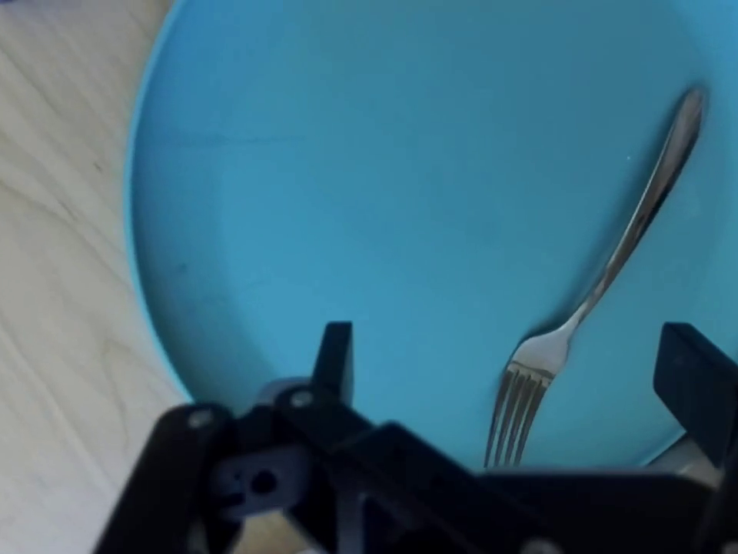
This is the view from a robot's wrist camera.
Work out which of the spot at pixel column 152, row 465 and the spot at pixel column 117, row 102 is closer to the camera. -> the spot at pixel column 152, row 465
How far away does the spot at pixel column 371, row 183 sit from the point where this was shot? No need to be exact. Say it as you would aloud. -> eight inches
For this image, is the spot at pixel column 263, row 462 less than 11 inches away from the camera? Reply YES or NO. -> YES
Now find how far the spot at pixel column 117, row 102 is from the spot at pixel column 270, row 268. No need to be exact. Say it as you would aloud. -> three inches
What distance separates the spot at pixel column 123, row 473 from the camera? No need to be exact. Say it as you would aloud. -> nine inches
